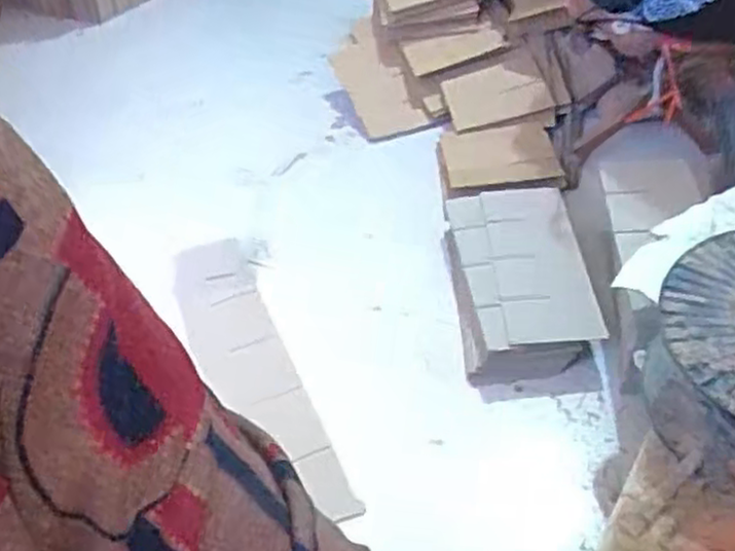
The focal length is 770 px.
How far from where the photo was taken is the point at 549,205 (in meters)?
1.20

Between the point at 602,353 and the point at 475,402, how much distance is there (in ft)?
0.60

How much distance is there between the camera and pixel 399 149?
1.51 meters

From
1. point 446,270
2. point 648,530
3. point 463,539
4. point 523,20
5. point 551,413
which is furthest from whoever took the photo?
point 523,20

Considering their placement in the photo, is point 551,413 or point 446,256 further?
point 446,256

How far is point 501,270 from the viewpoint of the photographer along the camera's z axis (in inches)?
44.94

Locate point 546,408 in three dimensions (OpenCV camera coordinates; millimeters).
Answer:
(237, 176, 1005)

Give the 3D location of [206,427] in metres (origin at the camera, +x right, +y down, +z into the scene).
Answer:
(-0.054, 0.051, 0.258)

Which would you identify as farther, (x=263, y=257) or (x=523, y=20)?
(x=523, y=20)

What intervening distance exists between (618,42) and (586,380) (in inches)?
20.41

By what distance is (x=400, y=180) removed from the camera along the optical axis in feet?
4.81

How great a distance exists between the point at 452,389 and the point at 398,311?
0.16m

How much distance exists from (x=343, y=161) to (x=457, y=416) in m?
0.70

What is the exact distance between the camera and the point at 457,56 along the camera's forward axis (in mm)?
1544

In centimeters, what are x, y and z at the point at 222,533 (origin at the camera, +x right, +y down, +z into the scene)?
(-4.8, 8.5, 25.5)

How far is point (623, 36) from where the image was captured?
1134mm

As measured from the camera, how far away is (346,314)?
48.45 inches

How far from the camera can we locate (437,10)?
152.4 centimetres

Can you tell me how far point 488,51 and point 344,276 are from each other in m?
0.57

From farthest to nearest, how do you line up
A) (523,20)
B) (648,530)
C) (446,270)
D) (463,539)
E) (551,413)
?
(523,20) → (446,270) → (551,413) → (463,539) → (648,530)

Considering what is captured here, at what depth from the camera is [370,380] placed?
1164 millimetres

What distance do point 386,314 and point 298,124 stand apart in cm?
67.1

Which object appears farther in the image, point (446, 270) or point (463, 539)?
point (446, 270)
